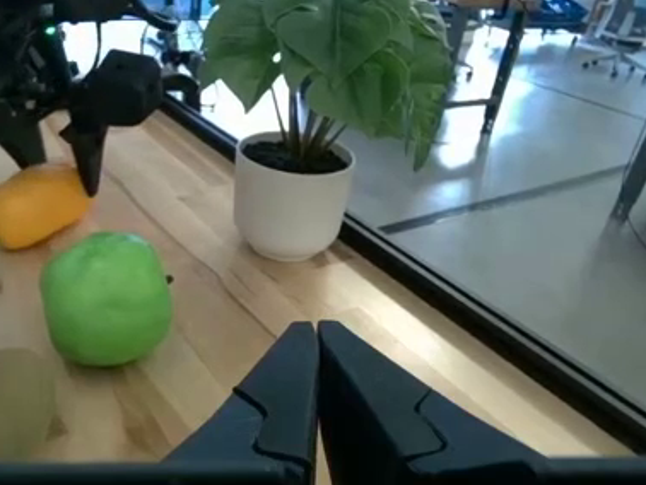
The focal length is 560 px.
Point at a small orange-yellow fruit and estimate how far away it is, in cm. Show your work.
Location: (40, 200)
Edges: (18, 171), (50, 234)
Apparent size = √((50 - 18)² + (234 - 171)²) = 71 px
Physical size ≈ 5.5 cm
Distance = focal length × physical size / apparent size = 560 × 5.5 / 71 = 43.4 cm
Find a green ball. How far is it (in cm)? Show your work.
Location: (103, 279)
Edges: (92, 236), (120, 364)
Apparent size = √((120 - 92)² + (364 - 236)²) = 131 px
Physical size ≈ 7.4 cm
Distance = focal length × physical size / apparent size = 560 × 7.4 / 131 = 31.6 cm
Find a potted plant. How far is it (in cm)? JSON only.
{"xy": [320, 23], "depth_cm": 31.8}
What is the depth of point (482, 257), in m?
2.263
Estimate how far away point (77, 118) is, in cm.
41.7
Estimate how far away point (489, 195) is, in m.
2.819
